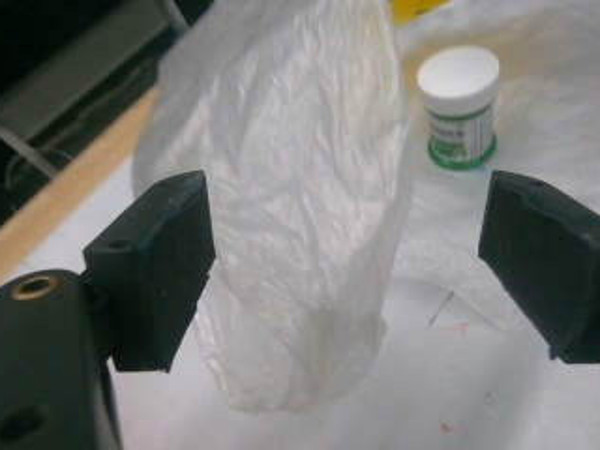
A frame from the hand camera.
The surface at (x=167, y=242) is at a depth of 8.5 cm.
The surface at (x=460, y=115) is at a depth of 20.0 cm.
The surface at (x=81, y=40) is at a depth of 146.6 cm.
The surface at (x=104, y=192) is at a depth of 33.8 cm.
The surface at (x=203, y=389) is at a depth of 21.0 cm.
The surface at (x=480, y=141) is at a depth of 21.7 cm.
